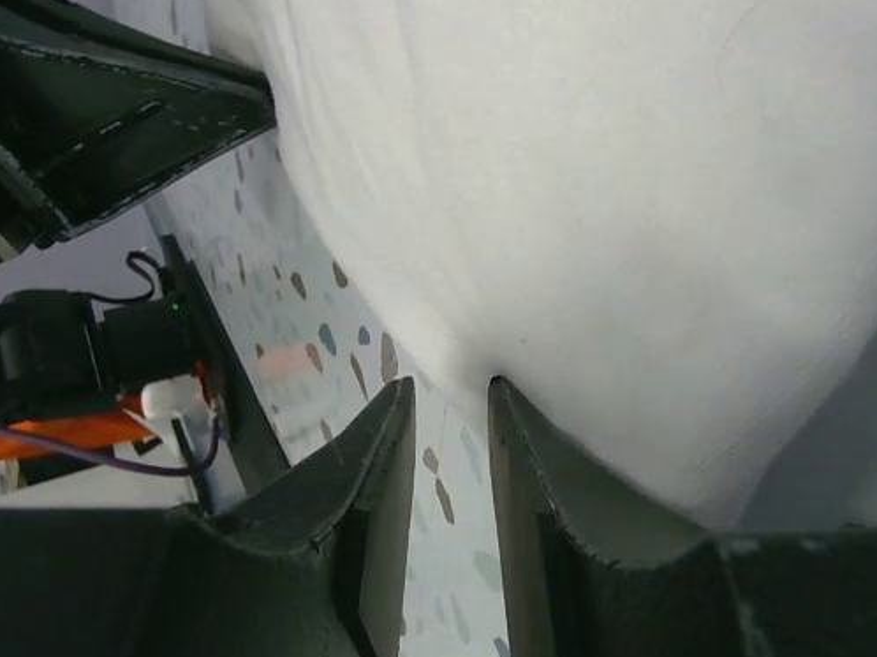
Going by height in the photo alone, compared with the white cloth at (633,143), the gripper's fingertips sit lower.
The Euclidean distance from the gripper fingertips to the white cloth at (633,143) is 3in.
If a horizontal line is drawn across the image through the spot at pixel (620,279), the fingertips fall below it.
